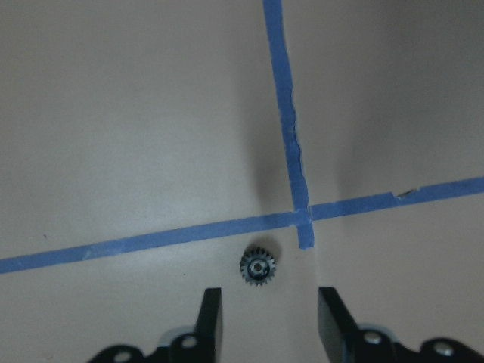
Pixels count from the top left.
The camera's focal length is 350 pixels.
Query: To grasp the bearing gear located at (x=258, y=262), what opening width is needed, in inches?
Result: roughly 0.9 in
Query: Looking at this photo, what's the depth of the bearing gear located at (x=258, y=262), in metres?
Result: 0.221 m from the camera.
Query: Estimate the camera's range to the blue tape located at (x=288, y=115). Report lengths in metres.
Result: About 0.203 m from the camera.
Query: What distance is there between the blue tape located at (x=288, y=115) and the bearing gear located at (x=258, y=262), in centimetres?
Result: About 9.3 cm, straight-line.
